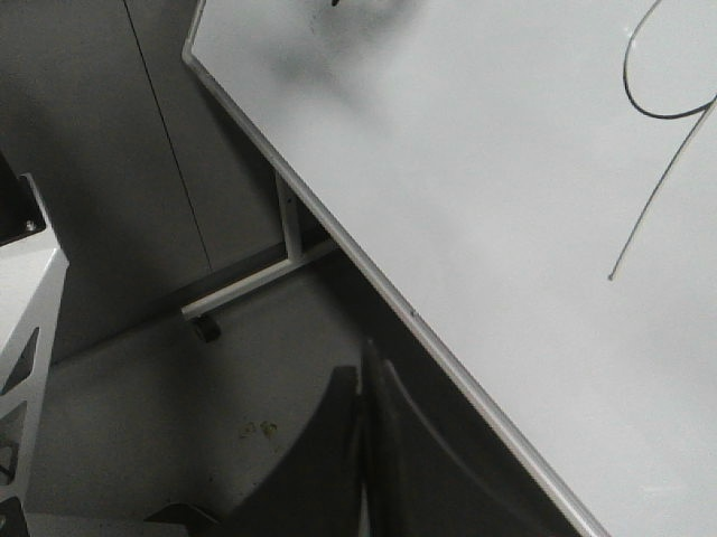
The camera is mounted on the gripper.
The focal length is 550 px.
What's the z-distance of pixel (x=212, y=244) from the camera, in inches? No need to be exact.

Roughly 48 in from the viewpoint.

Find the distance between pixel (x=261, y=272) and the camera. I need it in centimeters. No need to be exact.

About 136 cm from the camera.

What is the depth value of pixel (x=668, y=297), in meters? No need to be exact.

0.36 m or so.

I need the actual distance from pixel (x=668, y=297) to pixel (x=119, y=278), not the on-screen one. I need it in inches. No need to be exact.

Somewhere around 42 in.

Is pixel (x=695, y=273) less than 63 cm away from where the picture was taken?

Yep.

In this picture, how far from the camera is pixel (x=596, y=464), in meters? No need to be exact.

Roughly 0.39 m from the viewpoint.

